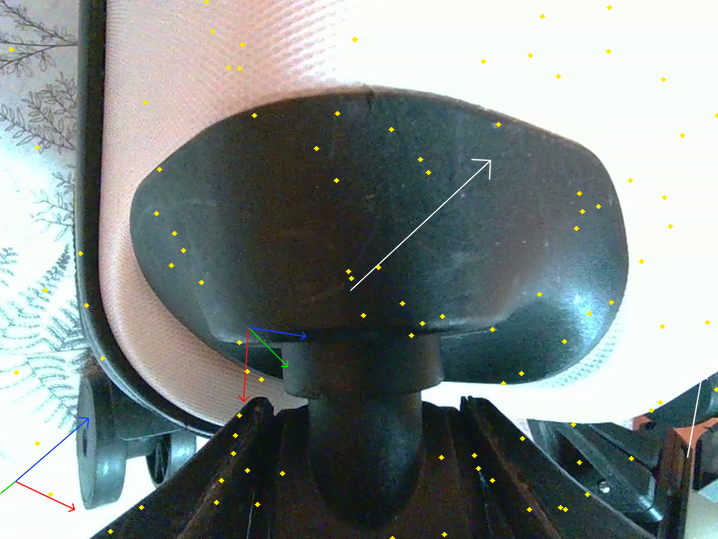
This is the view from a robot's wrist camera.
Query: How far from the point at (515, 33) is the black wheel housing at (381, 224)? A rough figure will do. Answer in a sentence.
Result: Between the black wheel housing at (381, 224) and the point at (515, 33), the distance is 0.03 m.
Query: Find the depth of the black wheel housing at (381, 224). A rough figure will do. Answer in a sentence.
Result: Measured from the camera, the black wheel housing at (381, 224) is 0.05 m away.
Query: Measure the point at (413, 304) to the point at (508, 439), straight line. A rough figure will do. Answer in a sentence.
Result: The segment joining the point at (413, 304) and the point at (508, 439) has a length of 0.03 m.
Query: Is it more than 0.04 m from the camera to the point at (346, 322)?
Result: Yes
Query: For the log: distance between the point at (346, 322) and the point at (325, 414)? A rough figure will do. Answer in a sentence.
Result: Going straight from the point at (346, 322) to the point at (325, 414) covers 0.02 m.
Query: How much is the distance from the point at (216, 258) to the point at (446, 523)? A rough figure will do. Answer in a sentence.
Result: Going straight from the point at (216, 258) to the point at (446, 523) covers 0.05 m.
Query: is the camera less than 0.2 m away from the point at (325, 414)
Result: Yes
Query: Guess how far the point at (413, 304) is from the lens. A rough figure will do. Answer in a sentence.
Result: The distance between the lens and the point at (413, 304) is 0.06 m.
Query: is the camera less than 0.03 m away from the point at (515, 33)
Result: No
